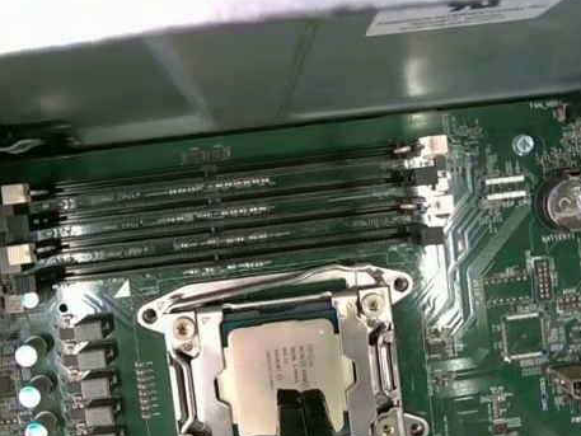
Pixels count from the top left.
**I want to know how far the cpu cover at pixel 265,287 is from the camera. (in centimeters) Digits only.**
18.6

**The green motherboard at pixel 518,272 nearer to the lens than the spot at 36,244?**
no

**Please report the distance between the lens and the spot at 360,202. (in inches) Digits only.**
7.4

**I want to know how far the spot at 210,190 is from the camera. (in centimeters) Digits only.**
18.4

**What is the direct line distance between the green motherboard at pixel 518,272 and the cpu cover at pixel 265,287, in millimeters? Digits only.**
97

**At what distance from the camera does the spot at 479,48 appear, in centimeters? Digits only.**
10.9

